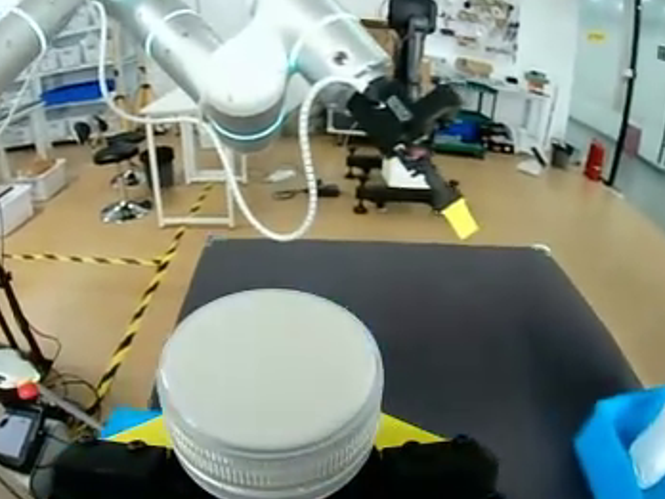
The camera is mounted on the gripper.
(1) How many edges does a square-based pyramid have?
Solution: Eight edges
(2) Give the depth of the grey cap located at 272,394 relative to the camera. Give it in cm. Reply in plain English.
Solution: Roughly 6.8 centimeters from the viewpoint.
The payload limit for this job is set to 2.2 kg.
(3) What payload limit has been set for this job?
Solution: The payload limit is set to 2.2 kg.
(4) From where this photo was taken, how far away is the point at 287,165 (cm)? Reply in plain English.
Solution: Roughly 326.6 centimeters from the viewpoint.
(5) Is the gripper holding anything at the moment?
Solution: Yes, it appears to be holding a round, clear container with a whitish lid between its yellow-tipped fingers.
(6) how about the point at 239,429, is it farther than 3.6 centimeters from the camera
Solution: Yes.
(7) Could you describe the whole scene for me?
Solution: This looks like a robotics workshop or lab, with a dark-topped table in front and a silvery robot arm reaching in from above. A round container with a pale lid is close to the camera, and a blue bin sits at the right edge. Behind are shelves, a white table, a stool and black-and-yellow striped tape on a tan floor.
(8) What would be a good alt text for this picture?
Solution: A wrist-camera view of a lidded round container above a dark table, with a second robot arm in a workshop behind.
